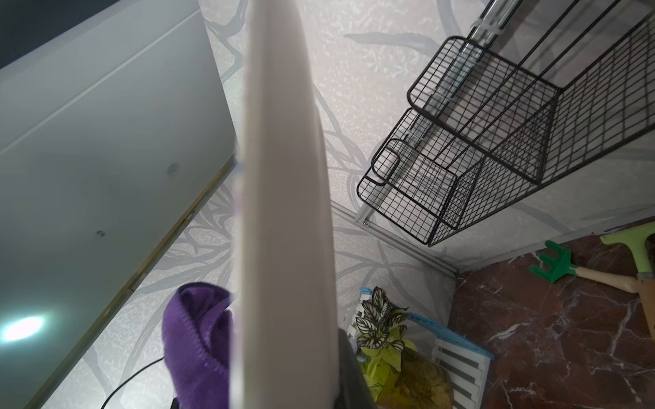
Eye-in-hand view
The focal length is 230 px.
| the spot at (x=239, y=60)-to-spot at (x=132, y=39) depth gap | 32 in. |
| the spot at (x=76, y=141) or the spot at (x=576, y=303) farther away | The spot at (x=76, y=141). |
| further back: the spot at (x=311, y=21) or the spot at (x=101, y=276) | The spot at (x=101, y=276). |
| the spot at (x=528, y=348) range from camera | 18 in. |
| spatial distance the spot at (x=132, y=39) to the spot at (x=528, y=348) | 86 in. |
